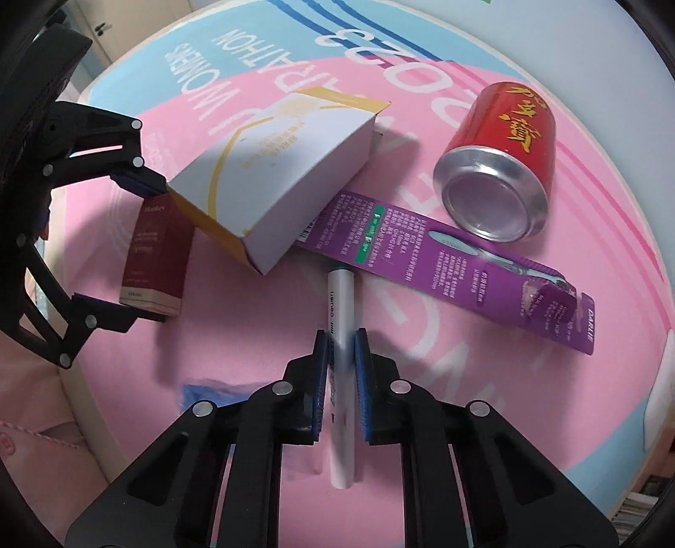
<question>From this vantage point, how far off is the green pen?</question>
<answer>No green pen in view</answer>
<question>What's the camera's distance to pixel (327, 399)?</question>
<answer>123 mm</answer>
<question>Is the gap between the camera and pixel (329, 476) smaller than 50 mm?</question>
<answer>Nope</answer>
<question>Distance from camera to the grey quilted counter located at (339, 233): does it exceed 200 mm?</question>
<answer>No grey quilted counter in view</answer>
